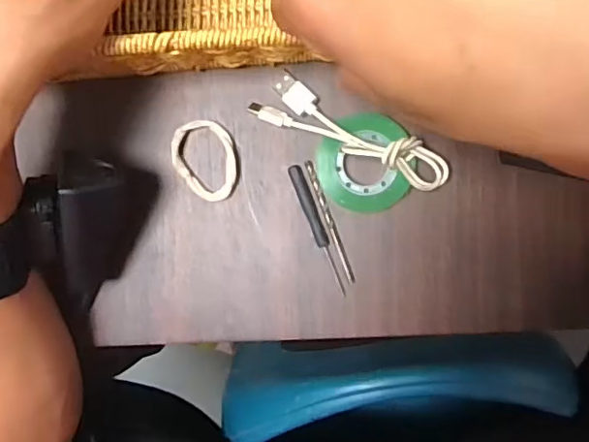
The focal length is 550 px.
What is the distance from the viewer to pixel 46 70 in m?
0.231

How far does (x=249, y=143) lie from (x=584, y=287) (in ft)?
0.686

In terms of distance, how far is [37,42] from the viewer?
221 mm

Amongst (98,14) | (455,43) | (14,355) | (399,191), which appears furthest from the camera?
(399,191)

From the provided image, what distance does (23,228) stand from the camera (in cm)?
26.3

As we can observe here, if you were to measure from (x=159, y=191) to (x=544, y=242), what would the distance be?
225 mm

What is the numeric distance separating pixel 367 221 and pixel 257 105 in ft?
0.298

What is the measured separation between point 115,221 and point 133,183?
4.4cm

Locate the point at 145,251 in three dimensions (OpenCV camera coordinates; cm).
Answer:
(-8.6, 1.8, 32.7)

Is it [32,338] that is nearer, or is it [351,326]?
[32,338]

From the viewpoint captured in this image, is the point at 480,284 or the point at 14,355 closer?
the point at 14,355

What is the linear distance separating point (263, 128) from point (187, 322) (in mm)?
120

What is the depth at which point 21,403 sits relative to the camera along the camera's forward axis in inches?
11.20

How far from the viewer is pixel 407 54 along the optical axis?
0.155 metres

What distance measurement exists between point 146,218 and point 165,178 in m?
0.026

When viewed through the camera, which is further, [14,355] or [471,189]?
[471,189]

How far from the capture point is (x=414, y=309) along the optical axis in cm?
31.9

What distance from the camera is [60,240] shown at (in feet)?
0.920

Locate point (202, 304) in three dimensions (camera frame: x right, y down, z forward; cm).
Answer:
(-5.3, 4.8, 32.3)

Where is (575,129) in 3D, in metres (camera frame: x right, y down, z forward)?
(0.070, -0.023, 0.135)

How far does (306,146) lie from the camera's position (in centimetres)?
31.7

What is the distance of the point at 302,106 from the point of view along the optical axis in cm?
30.7

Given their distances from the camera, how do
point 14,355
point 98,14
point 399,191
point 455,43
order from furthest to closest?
point 399,191 → point 14,355 → point 98,14 → point 455,43
